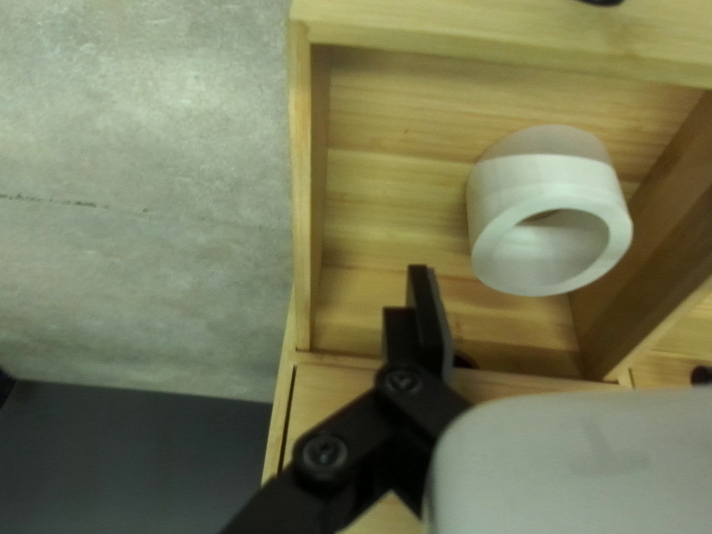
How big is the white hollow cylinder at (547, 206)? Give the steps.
Physical size ≈ 7.5 cm
Endpoints: (539, 126), (557, 294)
Apparent size = sqrt((557 - 539)^2 + (294 - 126)^2) = 169 px
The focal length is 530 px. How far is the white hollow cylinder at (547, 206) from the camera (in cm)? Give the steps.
Depth = focal length * physical size / apparent size = 530 * 7.5 / 169 = 23.5 cm
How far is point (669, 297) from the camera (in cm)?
20.9
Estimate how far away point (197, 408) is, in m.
0.566
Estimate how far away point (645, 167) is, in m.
0.230
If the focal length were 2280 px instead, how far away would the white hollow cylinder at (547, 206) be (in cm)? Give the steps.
Depth = focal length * physical size / apparent size = 2280 * 7.5 / 169 = 101.2 cm
